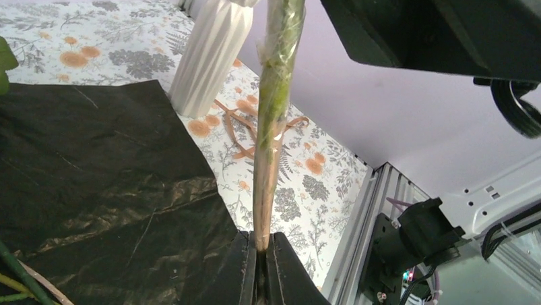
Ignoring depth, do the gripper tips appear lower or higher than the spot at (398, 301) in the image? Higher
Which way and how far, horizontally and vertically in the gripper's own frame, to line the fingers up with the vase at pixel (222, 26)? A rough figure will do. Left: 6 centimeters and up: 5 centimeters
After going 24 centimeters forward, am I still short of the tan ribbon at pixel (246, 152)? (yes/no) Yes
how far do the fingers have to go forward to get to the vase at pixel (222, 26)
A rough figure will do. About 37 centimeters
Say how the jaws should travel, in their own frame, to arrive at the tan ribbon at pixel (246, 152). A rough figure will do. Left: 3 centimeters, down: 17 centimeters and forward: 41 centimeters
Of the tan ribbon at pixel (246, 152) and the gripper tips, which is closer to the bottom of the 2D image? The gripper tips
